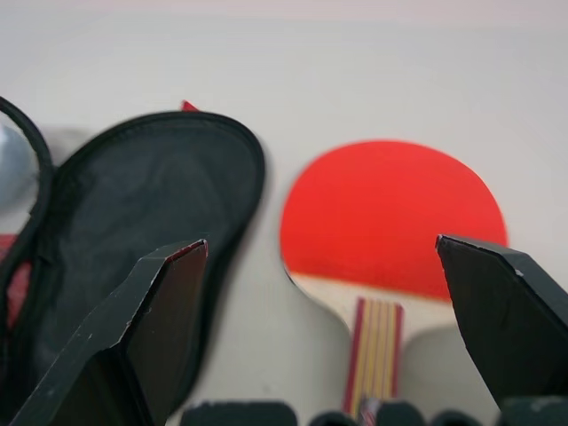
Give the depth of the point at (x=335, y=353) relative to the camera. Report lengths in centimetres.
18.6 cm
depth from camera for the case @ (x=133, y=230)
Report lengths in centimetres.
24.1 cm
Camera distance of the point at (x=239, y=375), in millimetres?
184 mm
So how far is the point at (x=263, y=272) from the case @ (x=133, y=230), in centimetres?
9.6 cm
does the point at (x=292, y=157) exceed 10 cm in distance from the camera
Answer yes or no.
yes
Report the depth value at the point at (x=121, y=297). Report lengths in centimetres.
6.6 cm
